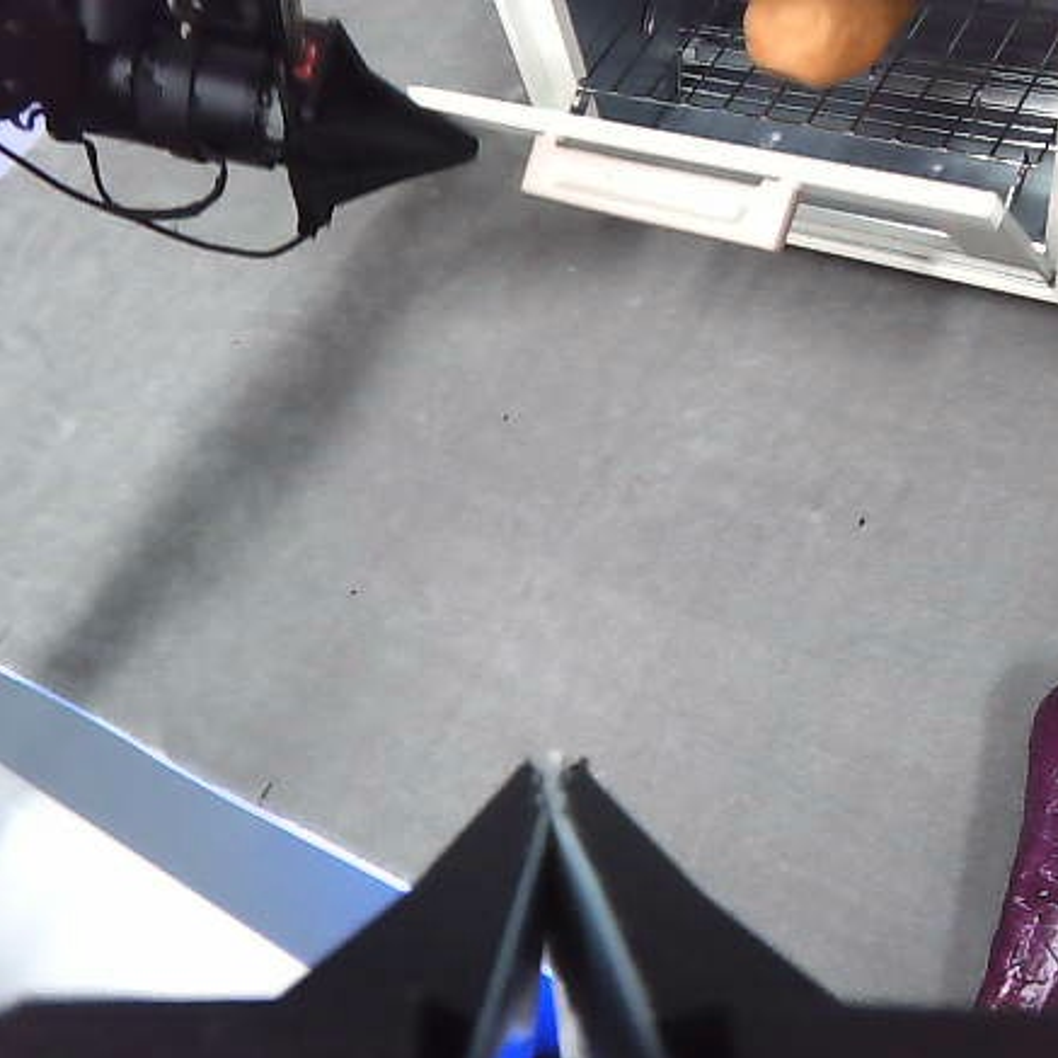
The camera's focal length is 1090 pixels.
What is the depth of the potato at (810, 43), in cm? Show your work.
Actual size ≈ 6.2 cm
Opposite edges: (749, 43), (889, 43)
Apparent size = 889 − 749 = 140 px
Depth = focal length × actual size ÷ apparent size = 1090 × 6.2 ÷ 140 = 48.3 cm
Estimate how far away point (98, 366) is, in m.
0.756
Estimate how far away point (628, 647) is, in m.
0.542
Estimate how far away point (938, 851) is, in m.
0.458
